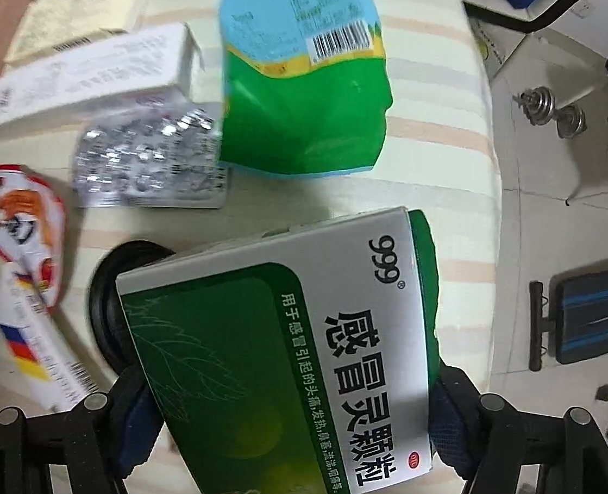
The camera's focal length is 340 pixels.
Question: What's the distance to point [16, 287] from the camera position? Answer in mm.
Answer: ~167 millimeters

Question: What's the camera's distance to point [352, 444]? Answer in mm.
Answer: ~86 millimeters

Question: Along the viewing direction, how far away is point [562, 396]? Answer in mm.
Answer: ~904 millimeters

